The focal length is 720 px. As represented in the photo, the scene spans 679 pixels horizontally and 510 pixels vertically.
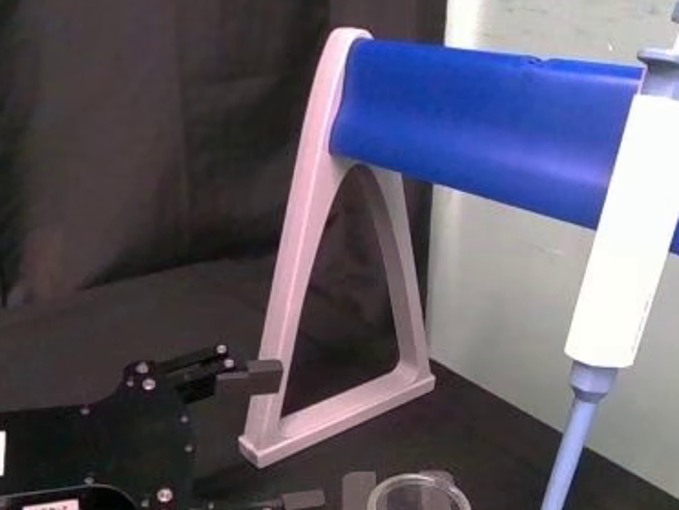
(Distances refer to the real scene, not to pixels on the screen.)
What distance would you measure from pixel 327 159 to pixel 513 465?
0.810 feet

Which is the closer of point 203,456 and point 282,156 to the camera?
point 203,456

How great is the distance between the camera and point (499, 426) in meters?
0.538

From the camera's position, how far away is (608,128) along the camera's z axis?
304 mm

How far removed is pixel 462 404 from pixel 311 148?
0.250 metres

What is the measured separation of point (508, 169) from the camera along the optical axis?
34.6cm

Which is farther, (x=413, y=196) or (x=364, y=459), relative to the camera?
(x=413, y=196)

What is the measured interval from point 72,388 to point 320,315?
0.234m

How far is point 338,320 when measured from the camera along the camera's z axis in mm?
686

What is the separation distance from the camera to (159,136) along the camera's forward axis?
74.2cm

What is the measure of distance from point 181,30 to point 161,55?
3.3cm

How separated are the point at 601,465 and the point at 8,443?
0.384 meters

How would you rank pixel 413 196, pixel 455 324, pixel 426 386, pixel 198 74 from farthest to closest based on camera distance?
pixel 455 324 → pixel 413 196 → pixel 198 74 → pixel 426 386

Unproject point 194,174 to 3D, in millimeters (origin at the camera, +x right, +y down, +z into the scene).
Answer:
(-156, -87, 777)

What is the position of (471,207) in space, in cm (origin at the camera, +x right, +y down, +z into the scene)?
(17.5, -6.3, 95.0)

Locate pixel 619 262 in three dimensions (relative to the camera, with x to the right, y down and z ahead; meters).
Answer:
(0.104, 0.003, 0.266)

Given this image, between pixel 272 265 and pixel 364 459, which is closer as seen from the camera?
pixel 364 459

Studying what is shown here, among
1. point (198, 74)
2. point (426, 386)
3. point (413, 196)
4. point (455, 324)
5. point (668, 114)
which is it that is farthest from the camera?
point (455, 324)

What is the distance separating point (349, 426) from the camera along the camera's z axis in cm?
53.1

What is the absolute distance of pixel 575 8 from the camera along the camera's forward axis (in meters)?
0.760

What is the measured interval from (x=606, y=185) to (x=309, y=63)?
1.811 ft

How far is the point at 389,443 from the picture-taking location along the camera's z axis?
20.30 inches

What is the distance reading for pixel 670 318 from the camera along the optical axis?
0.762 metres
